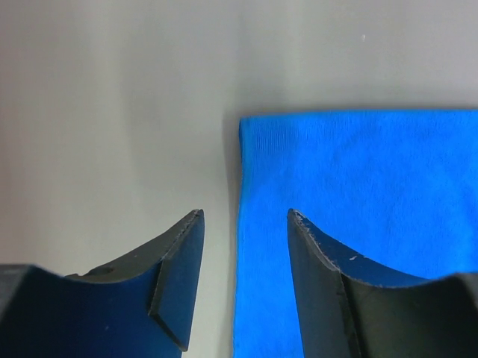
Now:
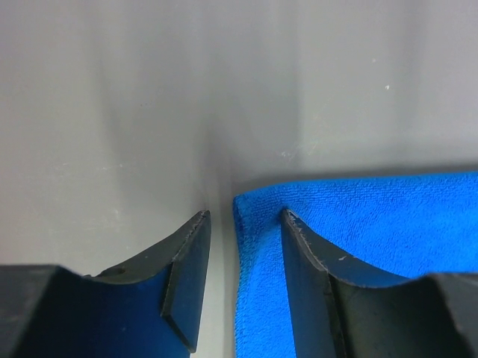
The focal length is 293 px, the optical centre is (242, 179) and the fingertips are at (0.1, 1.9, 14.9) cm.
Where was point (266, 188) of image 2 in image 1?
[267, 117]
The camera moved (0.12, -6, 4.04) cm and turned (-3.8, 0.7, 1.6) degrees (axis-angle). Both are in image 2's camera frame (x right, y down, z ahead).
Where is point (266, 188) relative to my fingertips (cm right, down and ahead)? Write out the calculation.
Same point in image 1: (267, 117)
Lens distortion: small
Without the rotation = (267, 117) rotated by (3.8, -0.7, -1.6) degrees = (262, 96)
Disparity in y = 96 - 188 = -92 px
Pixels from centre = 96 - 179 = -83 px
Depth = (focal length * move down - pixels from centre * move ahead) / disparity = (293 * (-6) - (-83) * 4.04) / (-92) = (-1758 - (-335.32)) / (-92) = -1422.68 / (-92) = 15.5 cm
Right of the camera = (x - centre x) * depth / focal length = (266 - 242) * 15.5 / 293 = 1.3 cm
Down from the camera = (y - centre y) * depth / focal length = (188 - 179) * 15.5 / 293 = 0.5 cm
Offset = (right, down, depth) - fingertips = (1.3, 0.5, 15.5) - (0.1, 1.9, 14.9) = (1.2, -1.4, 0.6) cm
Between the fingers? maybe
